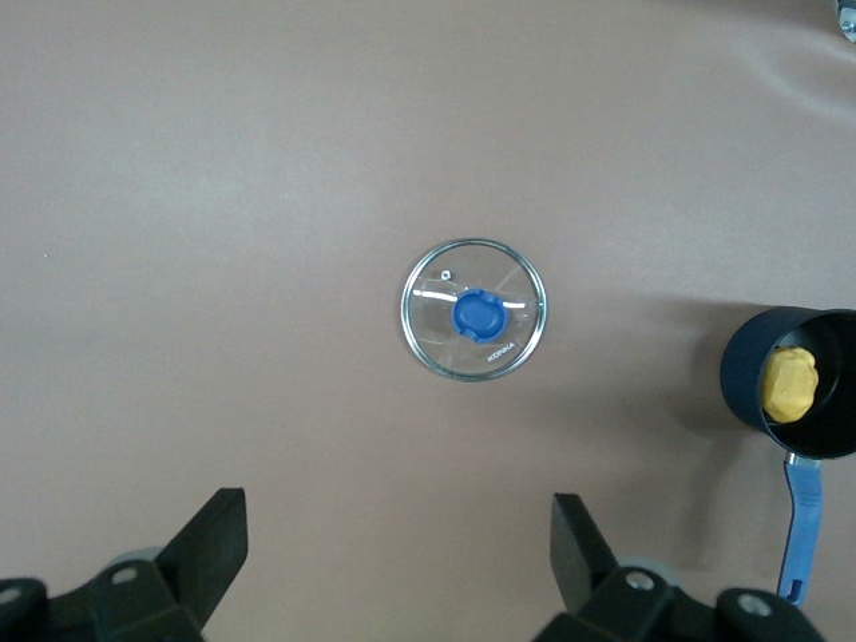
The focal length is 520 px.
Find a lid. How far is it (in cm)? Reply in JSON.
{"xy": [475, 309], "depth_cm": 57.7}
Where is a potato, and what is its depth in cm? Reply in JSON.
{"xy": [789, 383], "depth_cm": 59.9}
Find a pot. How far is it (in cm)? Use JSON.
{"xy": [738, 383], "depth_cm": 60.5}
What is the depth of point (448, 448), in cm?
65.1
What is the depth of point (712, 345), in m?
0.642
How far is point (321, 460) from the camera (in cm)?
64.8
